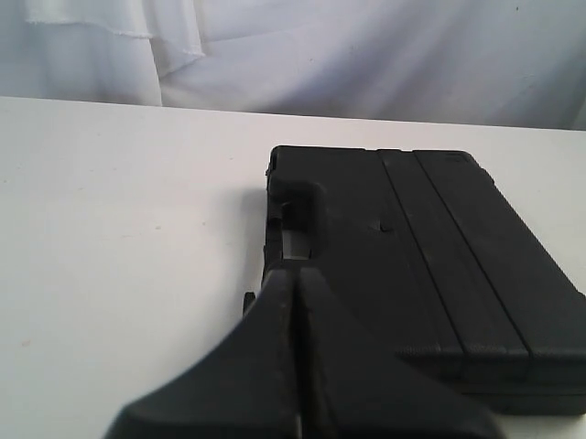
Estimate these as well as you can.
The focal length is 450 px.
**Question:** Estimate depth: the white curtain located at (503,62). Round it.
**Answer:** Roughly 85 cm from the viewpoint.

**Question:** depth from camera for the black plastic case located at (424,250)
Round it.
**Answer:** It's roughly 34 cm from the lens.

